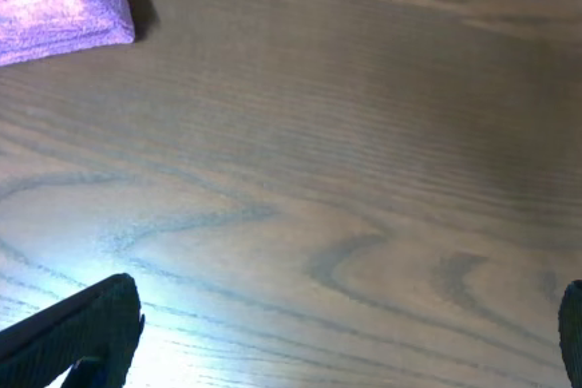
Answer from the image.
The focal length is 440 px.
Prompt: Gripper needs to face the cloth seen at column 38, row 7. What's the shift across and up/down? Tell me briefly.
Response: That's 20.8 cm left and 4.0 cm up.

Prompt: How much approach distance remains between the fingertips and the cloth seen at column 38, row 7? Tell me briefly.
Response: 23.1 cm from the fingertips.

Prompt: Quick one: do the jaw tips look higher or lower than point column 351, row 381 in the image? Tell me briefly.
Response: The jaw tips are higher in the image.

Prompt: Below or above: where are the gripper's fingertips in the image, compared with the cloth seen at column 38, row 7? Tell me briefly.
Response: The gripper's fingertips appear below the cloth seen at column 38, row 7 in the image.

